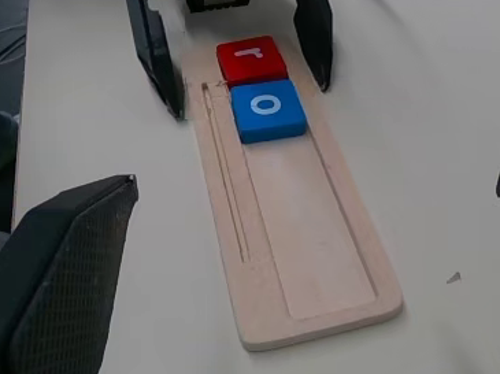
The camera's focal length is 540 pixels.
(1) Is the red tile narrow enough to fit between gripper fingers opened all the way to 20 mm? (yes/no)
Solution: No.
(2) Starting at the long pale wooden tray located at (307, 267) in the picture, would you move down or up to reach the blue block located at (267, 110)?
Solution: up
(3) Picture-wise, does getting the red tile to the long pale wooden tray located at (307, 267) require moving it down or up?
Solution: down
(4) Is the blue block located at (267, 110) narrow enough for the fingers, given they open to 20 mm? (yes/no)
Solution: No.
